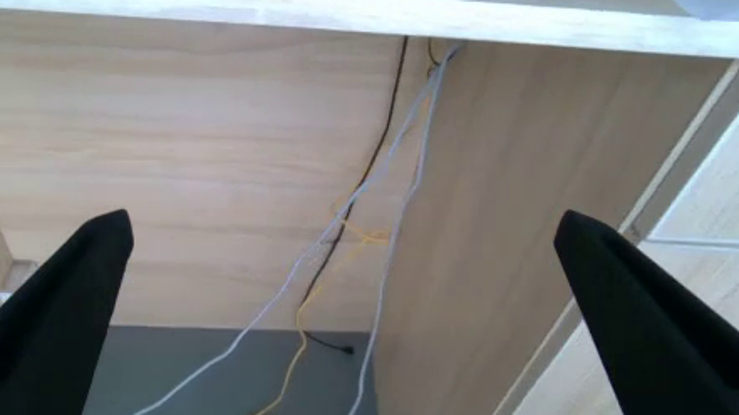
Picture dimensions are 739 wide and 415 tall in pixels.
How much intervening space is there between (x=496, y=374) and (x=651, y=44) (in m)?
0.414

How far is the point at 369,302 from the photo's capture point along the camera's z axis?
4.060 ft

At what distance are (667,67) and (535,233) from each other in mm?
205

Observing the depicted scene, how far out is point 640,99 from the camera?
1.443 feet

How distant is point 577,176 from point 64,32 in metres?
0.700

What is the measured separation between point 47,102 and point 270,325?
2.212 ft

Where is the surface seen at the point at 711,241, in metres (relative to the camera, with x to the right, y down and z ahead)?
(0.249, 0.027, 0.438)

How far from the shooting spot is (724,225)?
0.427m

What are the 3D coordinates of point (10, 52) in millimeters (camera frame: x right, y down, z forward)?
(-520, -226, 776)

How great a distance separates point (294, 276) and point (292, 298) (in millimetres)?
73

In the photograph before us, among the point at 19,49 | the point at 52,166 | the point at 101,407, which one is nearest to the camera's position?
the point at 19,49

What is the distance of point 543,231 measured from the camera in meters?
0.560

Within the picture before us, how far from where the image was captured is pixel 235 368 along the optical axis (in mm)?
1194

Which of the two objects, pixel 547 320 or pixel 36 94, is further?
pixel 36 94

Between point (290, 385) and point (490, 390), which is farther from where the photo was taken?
point (290, 385)

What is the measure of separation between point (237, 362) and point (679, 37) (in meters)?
1.087

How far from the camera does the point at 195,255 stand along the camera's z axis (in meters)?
1.094

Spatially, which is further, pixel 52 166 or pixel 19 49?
pixel 52 166

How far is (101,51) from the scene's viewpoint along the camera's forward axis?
796 millimetres

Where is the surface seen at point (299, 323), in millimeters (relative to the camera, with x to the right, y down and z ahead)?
(-164, 274, 1272)

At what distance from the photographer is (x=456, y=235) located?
78.7cm

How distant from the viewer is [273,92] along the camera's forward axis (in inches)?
34.23

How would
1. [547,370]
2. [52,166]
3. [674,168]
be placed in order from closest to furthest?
[674,168], [547,370], [52,166]
